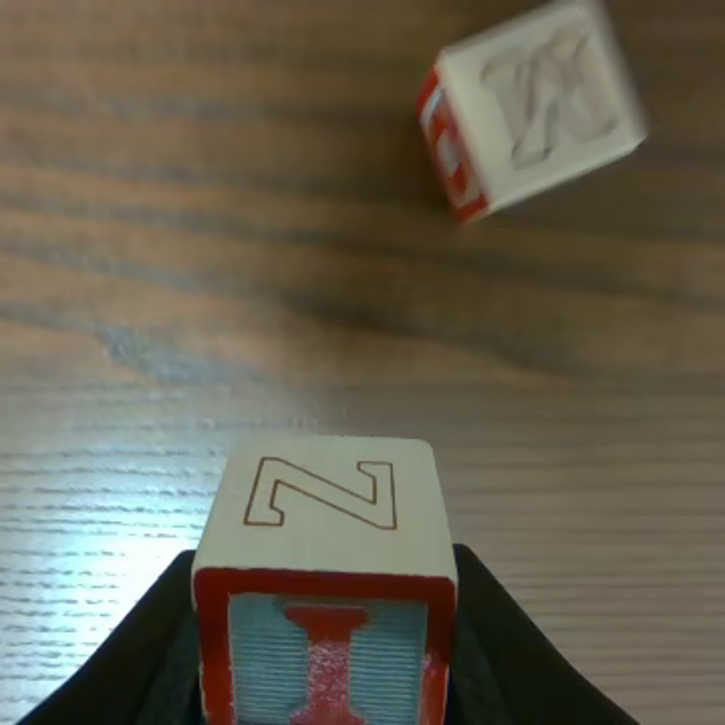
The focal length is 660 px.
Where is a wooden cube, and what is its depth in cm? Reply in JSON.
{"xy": [325, 566], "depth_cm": 7.4}
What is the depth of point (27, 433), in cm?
15.6
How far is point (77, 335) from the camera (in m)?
0.154
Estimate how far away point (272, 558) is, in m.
0.075
